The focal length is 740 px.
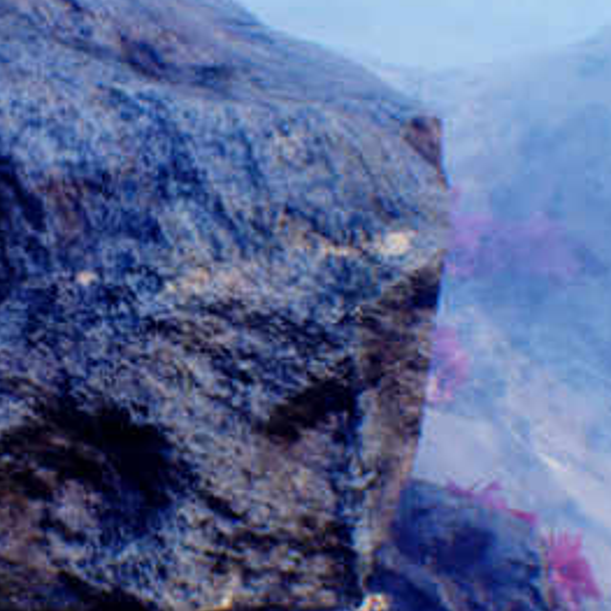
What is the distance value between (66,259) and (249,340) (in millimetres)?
639

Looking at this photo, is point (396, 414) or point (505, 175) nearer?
point (396, 414)

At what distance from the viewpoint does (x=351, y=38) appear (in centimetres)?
3346

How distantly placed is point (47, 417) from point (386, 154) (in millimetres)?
1750

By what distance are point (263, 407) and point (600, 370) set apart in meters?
8.41

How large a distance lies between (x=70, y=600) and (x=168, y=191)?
1325 mm

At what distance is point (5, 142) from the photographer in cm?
246

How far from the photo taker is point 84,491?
2.11 m

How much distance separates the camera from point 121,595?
6.85ft

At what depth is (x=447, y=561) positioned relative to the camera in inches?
166

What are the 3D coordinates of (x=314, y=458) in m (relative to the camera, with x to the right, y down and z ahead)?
(0.01, 0.49, 2.44)

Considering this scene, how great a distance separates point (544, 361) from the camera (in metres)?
9.83

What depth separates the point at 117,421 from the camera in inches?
86.2

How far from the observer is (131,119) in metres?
2.63

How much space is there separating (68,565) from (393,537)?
8.41 ft

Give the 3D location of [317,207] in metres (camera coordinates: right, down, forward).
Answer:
(0.01, -0.33, 2.64)

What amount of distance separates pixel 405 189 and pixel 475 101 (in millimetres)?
10560

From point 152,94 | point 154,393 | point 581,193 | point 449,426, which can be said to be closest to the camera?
point 154,393

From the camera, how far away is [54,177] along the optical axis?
2.43 m

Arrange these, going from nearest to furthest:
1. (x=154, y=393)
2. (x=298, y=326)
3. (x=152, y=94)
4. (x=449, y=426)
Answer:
(x=154, y=393), (x=298, y=326), (x=152, y=94), (x=449, y=426)

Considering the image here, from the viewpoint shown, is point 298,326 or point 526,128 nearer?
point 298,326

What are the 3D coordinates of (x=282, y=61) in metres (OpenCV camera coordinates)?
(-0.19, -1.50, 4.70)
